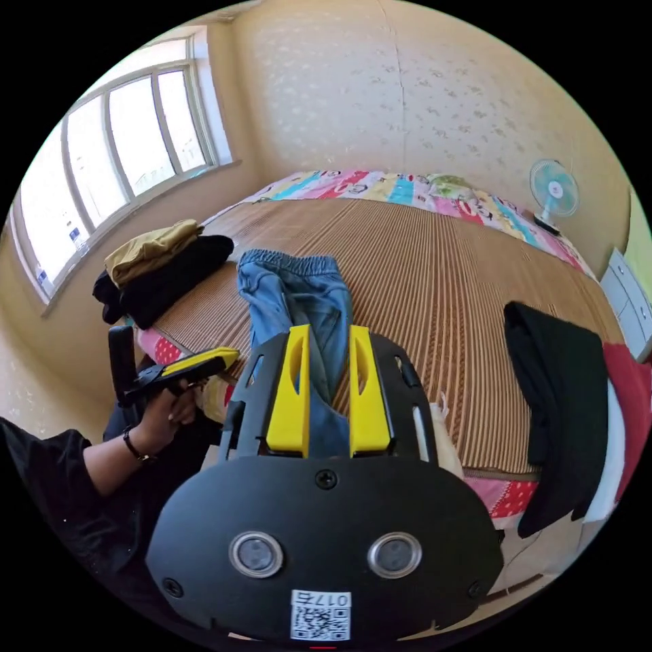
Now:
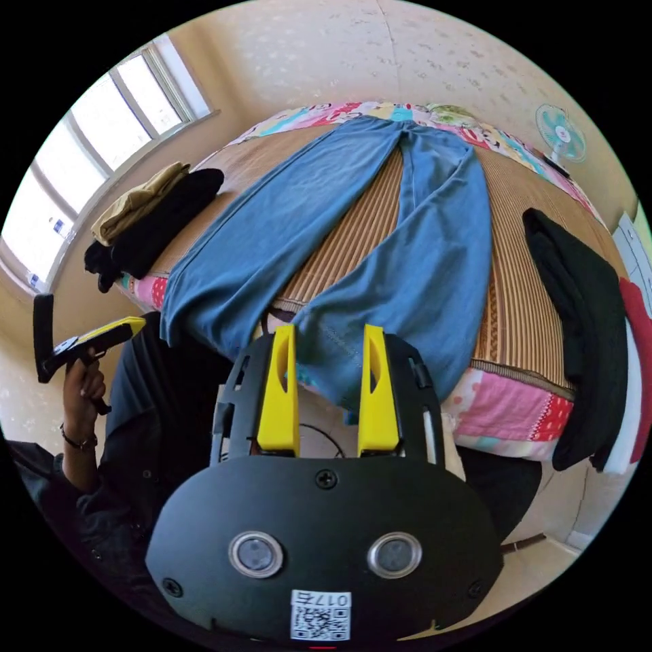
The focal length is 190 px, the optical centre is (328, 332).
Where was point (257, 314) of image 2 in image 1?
hidden
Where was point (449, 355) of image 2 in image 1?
hidden
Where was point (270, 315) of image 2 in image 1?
hidden
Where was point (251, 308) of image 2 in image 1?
hidden
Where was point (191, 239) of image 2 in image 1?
[198, 304]
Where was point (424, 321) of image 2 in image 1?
hidden
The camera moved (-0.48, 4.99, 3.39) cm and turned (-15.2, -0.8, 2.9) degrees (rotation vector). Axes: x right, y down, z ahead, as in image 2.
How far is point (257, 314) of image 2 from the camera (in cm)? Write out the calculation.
Match in image 1: hidden, so can't triangulate
Depth ≈ 19.1 cm
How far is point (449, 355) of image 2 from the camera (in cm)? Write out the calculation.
Match in image 1: hidden, so can't triangulate
Depth ≈ 14.4 cm
